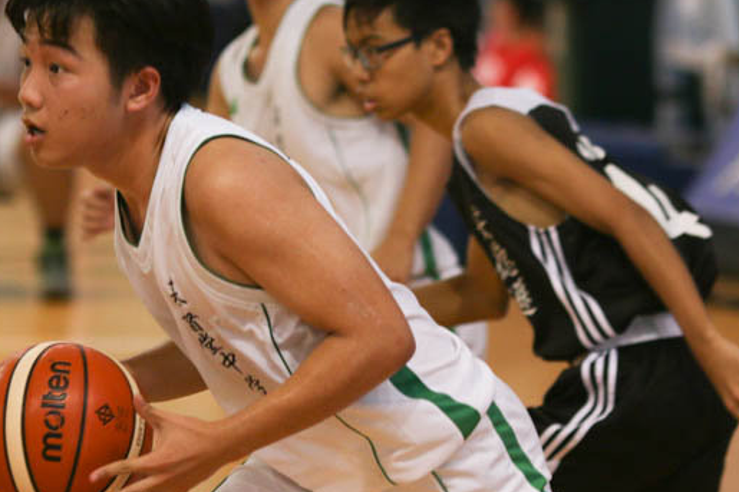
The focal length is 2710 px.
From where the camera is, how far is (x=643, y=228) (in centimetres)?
453

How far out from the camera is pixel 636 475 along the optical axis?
4.67 m

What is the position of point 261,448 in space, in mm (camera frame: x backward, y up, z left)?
(-3612, -270, 144)

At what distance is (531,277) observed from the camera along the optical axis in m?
4.78

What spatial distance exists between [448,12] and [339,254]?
1.89 metres

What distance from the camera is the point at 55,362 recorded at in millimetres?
3819

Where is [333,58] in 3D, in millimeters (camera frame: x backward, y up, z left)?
(-6099, 424, 81)

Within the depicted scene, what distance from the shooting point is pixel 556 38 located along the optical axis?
25.7 meters

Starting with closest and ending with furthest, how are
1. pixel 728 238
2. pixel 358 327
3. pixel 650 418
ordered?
pixel 358 327, pixel 650 418, pixel 728 238

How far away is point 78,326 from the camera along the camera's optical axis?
38.6 ft

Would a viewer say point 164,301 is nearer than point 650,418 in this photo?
Yes

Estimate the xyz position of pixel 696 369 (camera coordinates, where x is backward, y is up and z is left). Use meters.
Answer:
(-4.79, -0.22, -0.58)

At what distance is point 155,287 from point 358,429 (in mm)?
359

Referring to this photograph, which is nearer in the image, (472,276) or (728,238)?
(472,276)

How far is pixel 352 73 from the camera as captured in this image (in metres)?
5.78

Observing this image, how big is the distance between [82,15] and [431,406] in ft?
2.41

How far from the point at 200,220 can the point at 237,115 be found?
9.31ft

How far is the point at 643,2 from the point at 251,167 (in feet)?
67.8

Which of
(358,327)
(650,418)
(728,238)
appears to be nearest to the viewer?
(358,327)

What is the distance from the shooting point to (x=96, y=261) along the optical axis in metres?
17.1

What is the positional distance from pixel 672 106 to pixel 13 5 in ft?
56.1

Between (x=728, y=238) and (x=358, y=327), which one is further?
(x=728, y=238)

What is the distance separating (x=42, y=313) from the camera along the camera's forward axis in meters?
12.4
